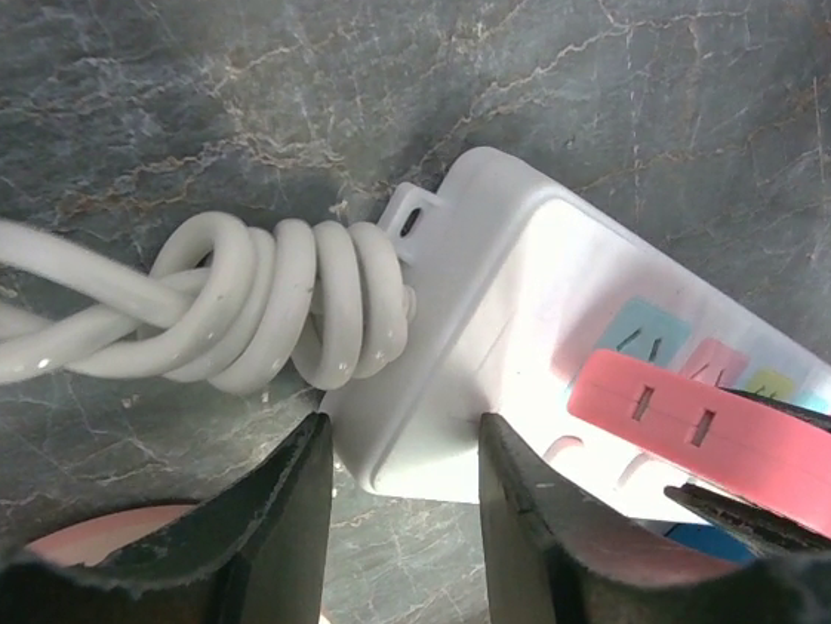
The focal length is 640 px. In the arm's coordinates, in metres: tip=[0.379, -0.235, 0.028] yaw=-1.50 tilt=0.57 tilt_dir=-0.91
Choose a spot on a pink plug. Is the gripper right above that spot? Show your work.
Pink plug: pixel (722, 433)
Going straight down, the gripper lands at: (403, 427)
Gap right in the image: about 0.040 m
Gap up in the image: about 0.019 m
Image right, in the arm's axes = (cos(yaw), sin(yaw)) = (cos(-1.50), sin(-1.50)) = (0.071, -0.997)
Image up, in the arm's axes = (-sin(yaw), cos(yaw)) = (0.997, 0.071)
Move = gap right * image right + gap up * image up = 0.040 * (0.071, -0.997) + 0.019 * (0.997, 0.071) = (0.022, -0.039) m
Target = tip + move = (0.379, -0.235) + (0.022, -0.039) = (0.401, -0.274) m
Length of the move = sqrt(0.022^2 + (-0.039)^2) = 0.045 m
Lined up (within 0.02 m)? 0.045 >= 0.02, so no
